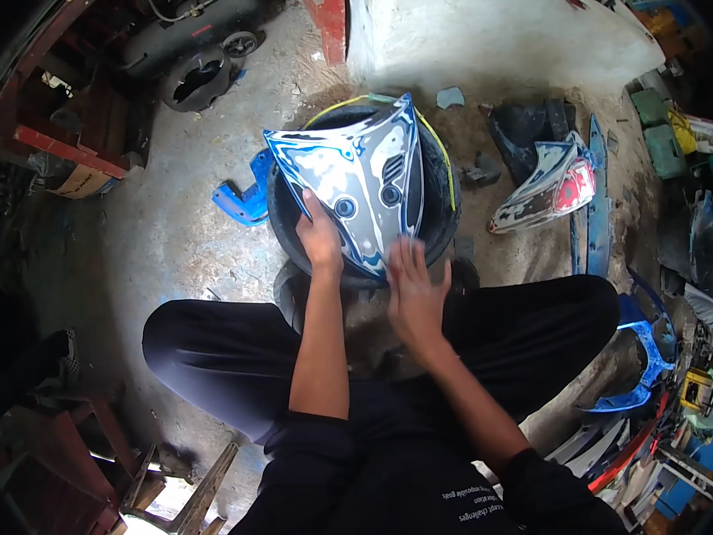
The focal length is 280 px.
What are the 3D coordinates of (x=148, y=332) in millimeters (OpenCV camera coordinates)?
(-266, 80, 270)

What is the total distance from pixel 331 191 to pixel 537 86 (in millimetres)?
845

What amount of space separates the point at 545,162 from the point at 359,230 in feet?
1.79

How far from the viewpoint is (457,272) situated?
724mm

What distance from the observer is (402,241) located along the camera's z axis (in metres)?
0.42

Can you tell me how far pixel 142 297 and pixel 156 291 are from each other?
70mm

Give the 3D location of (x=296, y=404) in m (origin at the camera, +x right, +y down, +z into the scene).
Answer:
(-0.079, 0.179, 0.324)

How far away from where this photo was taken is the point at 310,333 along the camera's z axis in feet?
1.18

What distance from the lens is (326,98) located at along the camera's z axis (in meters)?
0.69

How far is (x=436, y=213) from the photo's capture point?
49.3cm

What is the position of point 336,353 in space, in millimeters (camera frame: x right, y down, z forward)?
(-27, 116, 359)

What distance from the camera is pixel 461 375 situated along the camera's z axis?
0.33m

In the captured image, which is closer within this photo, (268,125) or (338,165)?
(338,165)

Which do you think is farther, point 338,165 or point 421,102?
point 421,102

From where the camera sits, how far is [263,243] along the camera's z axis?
702 millimetres

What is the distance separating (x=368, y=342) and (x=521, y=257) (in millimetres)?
506

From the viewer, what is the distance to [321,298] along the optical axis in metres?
0.38

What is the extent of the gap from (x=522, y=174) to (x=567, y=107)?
315 millimetres

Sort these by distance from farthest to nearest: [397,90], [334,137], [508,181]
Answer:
[508,181] > [397,90] > [334,137]

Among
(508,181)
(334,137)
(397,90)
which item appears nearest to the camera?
(334,137)

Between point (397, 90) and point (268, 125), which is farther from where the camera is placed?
point (268, 125)

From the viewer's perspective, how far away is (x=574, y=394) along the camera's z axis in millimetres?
717

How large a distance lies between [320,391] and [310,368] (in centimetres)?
3.4
